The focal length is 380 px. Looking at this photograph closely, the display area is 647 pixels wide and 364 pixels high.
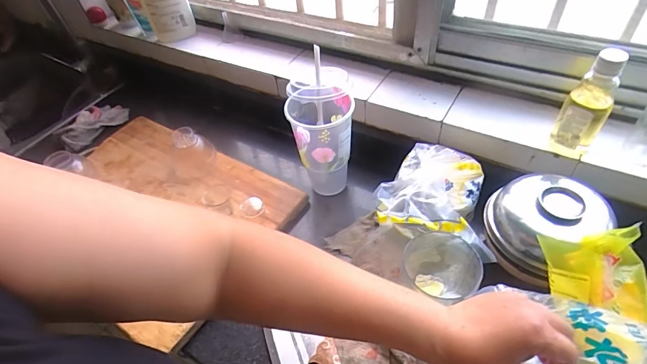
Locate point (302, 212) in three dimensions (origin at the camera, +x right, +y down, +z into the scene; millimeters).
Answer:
(-38, 56, 684)

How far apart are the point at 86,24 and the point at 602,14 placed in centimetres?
116.1

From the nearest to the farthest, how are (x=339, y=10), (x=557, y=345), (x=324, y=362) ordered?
(x=557, y=345) < (x=324, y=362) < (x=339, y=10)

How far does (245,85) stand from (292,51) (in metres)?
0.127

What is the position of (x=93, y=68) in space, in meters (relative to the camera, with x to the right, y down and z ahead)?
(-0.569, -0.280, 0.937)

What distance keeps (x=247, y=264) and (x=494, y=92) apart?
1.831ft

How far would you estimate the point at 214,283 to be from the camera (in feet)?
0.960

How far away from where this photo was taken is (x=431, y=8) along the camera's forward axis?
610 mm

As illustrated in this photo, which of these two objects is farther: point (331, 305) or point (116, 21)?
point (116, 21)

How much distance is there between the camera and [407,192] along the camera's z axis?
0.516 m

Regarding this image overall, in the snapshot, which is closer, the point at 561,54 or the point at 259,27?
the point at 561,54

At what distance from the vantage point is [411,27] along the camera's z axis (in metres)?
0.658

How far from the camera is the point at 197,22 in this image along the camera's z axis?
0.919 metres

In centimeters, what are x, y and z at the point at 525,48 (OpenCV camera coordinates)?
(32.0, -21.2, 60.0)

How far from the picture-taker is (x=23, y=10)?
115.1 centimetres

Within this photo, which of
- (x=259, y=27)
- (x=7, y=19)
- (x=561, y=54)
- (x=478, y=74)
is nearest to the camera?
(x=561, y=54)

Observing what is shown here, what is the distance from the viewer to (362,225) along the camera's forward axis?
0.640 m

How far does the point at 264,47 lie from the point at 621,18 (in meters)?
0.688

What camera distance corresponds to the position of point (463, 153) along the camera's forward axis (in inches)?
24.03

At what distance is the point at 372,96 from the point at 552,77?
0.952 ft

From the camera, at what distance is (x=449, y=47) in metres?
0.645

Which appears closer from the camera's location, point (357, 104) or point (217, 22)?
point (357, 104)

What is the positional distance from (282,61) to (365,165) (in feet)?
0.966
